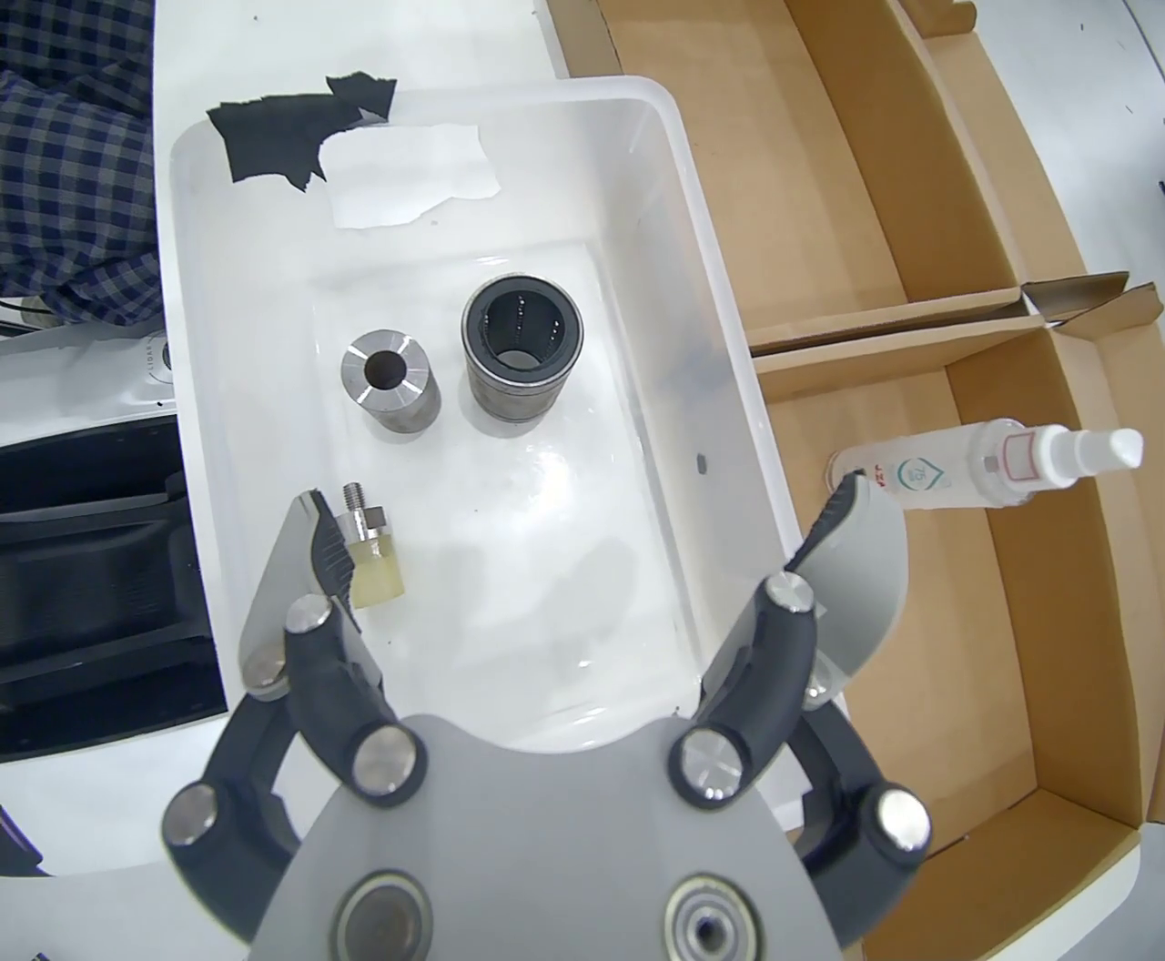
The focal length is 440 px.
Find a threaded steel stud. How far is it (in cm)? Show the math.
Pixel: (369, 556)
Edges: (359, 484), (379, 603)
Apparent span = √((379 - 359)² + (603 - 484)²) = 121 px
Actual span ≈ 5.9 cm
Distance from the camera = focal length × actual span / apparent span = 440 × 5.9 / 121 = 21.5 cm
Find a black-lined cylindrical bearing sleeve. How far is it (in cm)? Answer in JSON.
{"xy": [521, 351], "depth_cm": 24.5}
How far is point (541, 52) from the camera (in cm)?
28.0
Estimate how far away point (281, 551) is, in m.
0.10
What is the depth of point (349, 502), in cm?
21.5
